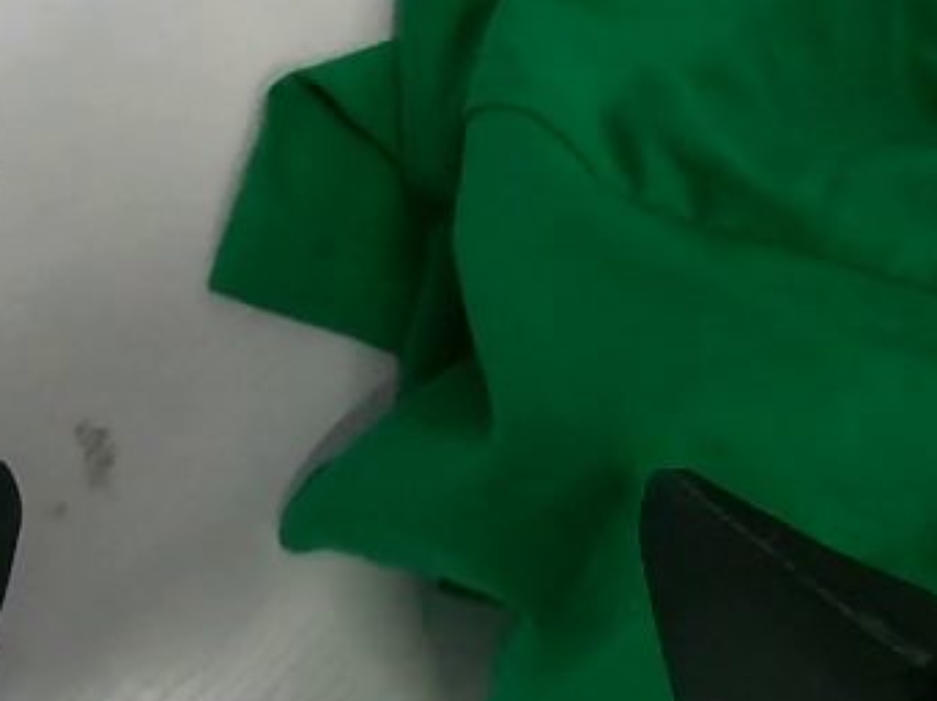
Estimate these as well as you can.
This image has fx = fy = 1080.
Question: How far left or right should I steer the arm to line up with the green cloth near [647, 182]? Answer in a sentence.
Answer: Seen from the wrist camera, the green cloth is offset from the fingertips by 56 mm to the right.

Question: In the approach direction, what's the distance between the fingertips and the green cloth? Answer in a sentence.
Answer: The along-axis distance from the fingertips to the green cloth works out to 66 mm.

